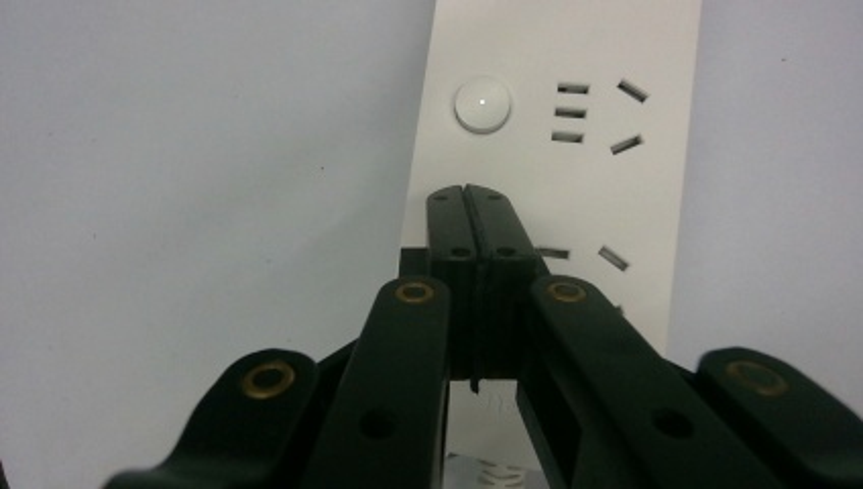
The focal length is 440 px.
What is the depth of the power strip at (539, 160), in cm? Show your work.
Actual span ~ 7.0 cm
Endpoints: (415, 148), (682, 175)
Span in the image = sqrt((682 - 415)**2 + (175 - 148)**2) = 268 px
Depth = focal length * actual span / span in the image = 440 * 7.0 / 268 = 11.5 cm
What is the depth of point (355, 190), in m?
0.156
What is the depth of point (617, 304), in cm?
11.0
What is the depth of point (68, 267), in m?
0.172
